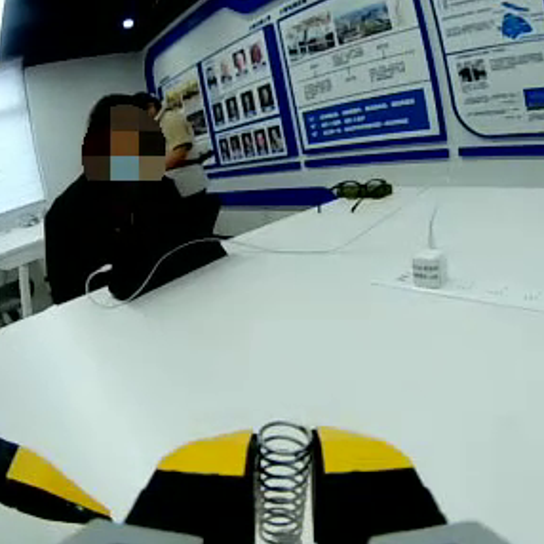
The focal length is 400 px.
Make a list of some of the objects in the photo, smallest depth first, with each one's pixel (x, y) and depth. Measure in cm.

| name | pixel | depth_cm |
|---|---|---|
| white power adapter | [430, 271] | 43.3 |
| black sunglasses | [375, 189] | 102.4 |

